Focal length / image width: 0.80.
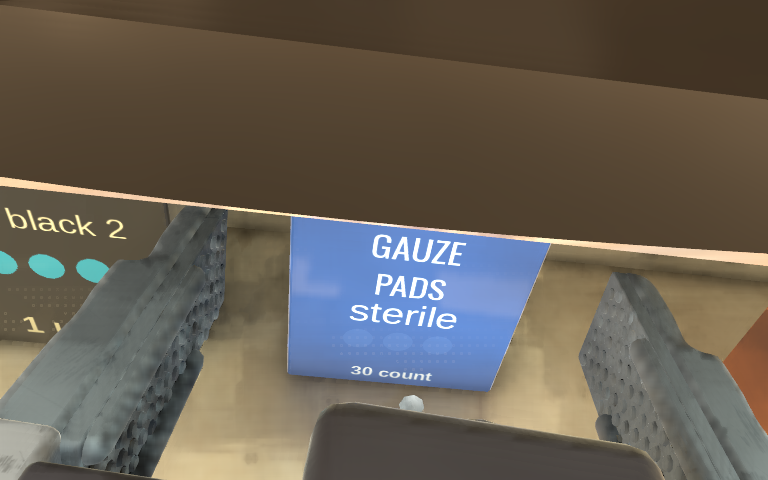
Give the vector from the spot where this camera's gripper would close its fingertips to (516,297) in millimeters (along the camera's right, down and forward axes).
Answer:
(34, 6, 35)

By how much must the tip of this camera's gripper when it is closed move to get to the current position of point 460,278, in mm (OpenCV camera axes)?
(16, 0, 30)

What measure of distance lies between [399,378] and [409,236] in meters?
0.07

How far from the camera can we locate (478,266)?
18.4 cm

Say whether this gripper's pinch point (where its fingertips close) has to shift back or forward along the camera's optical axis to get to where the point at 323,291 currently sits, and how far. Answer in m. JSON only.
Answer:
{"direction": "forward", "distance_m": 0.035}

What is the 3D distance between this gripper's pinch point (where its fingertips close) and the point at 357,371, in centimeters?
7.4

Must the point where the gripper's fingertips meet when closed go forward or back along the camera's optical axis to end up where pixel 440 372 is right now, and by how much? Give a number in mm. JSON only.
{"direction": "forward", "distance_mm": 62}

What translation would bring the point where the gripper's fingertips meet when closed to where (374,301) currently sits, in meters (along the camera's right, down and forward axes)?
(-0.010, 0.008, 0.037)

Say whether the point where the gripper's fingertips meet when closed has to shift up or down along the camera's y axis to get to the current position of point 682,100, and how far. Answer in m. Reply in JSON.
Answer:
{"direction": "up", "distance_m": 0.018}

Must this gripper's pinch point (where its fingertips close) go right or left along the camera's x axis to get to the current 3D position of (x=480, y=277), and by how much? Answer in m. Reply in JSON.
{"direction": "right", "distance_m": 0.022}

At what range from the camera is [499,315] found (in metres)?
0.20

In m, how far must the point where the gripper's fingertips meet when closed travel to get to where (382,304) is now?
0.04

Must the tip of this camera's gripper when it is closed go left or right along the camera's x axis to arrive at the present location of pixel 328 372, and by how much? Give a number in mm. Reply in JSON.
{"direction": "left", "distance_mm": 27}

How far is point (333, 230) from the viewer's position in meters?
0.17

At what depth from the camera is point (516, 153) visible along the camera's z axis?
2.5 cm

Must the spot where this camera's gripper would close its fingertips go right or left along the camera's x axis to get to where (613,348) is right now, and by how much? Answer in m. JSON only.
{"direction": "right", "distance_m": 0.046}

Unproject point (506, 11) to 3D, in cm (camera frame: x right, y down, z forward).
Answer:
(0.6, -1.1, 2.9)

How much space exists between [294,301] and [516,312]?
71 mm

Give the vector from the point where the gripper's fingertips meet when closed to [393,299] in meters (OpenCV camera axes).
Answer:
(-0.004, 0.007, 0.036)

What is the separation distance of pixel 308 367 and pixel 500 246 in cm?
8.5
